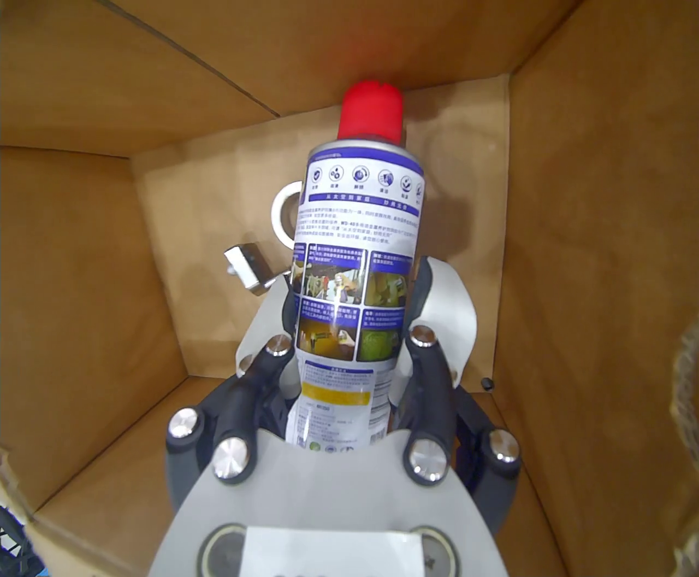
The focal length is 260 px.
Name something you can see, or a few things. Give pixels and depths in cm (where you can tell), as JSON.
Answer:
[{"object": "can", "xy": [357, 219], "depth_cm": 10.6}, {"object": "box", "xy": [82, 262], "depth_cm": 17.7}, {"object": "pale ring", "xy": [276, 217]}, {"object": "small metal block", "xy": [246, 269], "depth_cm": 19.0}]

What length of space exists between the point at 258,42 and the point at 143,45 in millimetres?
43

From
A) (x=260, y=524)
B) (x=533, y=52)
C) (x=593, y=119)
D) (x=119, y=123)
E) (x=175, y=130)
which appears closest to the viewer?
(x=260, y=524)

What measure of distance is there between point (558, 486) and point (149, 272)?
0.318 m

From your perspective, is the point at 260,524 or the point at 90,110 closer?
the point at 260,524

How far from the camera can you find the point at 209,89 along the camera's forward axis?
0.430ft

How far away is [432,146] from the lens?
0.531 ft

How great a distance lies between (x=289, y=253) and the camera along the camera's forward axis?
0.204 meters

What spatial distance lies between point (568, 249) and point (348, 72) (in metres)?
0.137

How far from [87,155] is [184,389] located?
21.1 cm

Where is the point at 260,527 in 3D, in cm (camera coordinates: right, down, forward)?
(-1.5, 4.7, 4.6)

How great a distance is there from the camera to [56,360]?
0.158 metres

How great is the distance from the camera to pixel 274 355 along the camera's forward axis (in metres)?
0.088

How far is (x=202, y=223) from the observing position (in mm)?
214

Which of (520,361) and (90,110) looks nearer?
(90,110)

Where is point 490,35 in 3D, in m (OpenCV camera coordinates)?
(0.067, -0.108, 0.106)

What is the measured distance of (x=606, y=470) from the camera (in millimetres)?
81

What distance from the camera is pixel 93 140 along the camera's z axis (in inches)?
6.07
